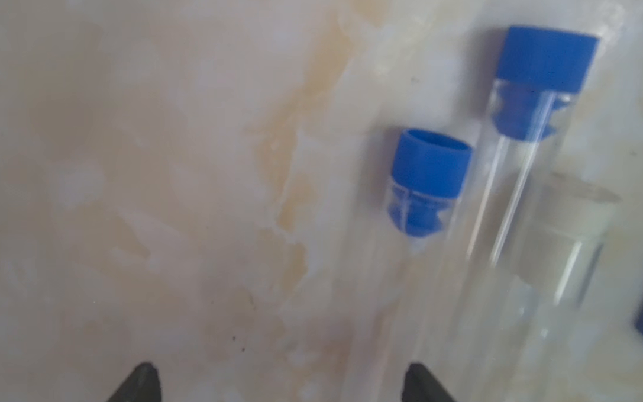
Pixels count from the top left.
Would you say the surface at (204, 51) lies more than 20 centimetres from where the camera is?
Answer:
no
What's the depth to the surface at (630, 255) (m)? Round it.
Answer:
I'd say 0.11 metres.
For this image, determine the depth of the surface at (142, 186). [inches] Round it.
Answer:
It's roughly 4 inches from the lens.
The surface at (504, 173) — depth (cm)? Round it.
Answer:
Close to 10 centimetres.
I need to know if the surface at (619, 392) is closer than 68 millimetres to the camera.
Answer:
no
